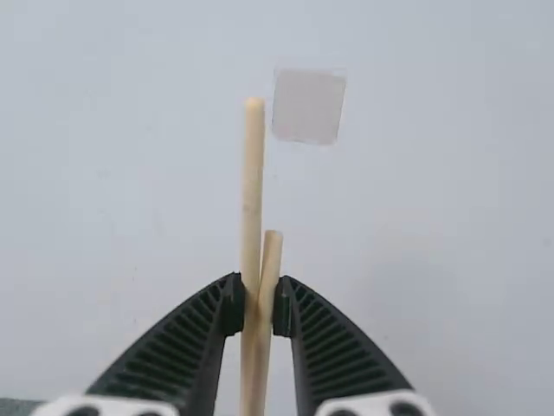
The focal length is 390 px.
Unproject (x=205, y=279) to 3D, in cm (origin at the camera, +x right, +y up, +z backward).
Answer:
(-8.4, -7.4, -40.8)

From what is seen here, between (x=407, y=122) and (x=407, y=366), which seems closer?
(x=407, y=122)

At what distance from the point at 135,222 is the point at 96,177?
0.055 m

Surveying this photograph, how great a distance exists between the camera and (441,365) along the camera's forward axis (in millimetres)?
430

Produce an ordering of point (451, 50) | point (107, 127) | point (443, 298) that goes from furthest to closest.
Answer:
point (443, 298) > point (107, 127) > point (451, 50)

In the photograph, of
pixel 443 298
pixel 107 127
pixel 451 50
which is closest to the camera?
pixel 451 50

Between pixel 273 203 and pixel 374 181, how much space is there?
0.094 metres

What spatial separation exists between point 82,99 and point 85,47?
44 mm

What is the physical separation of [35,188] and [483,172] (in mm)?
415

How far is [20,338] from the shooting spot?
1.519 feet

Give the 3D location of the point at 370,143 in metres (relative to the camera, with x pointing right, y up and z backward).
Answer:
(0.074, 0.056, -0.337)

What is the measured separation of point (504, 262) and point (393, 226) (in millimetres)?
112

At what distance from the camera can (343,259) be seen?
0.386 m

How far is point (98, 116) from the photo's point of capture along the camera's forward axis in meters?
0.348

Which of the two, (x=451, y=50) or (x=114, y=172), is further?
(x=114, y=172)

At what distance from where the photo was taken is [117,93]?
339 mm

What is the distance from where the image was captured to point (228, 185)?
364 millimetres

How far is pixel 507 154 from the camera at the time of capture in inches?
13.07

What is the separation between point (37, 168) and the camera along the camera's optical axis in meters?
0.372

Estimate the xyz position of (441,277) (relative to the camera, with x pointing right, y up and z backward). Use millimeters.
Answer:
(153, -68, -386)

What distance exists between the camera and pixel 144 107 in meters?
0.342

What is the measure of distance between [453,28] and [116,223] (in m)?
0.344
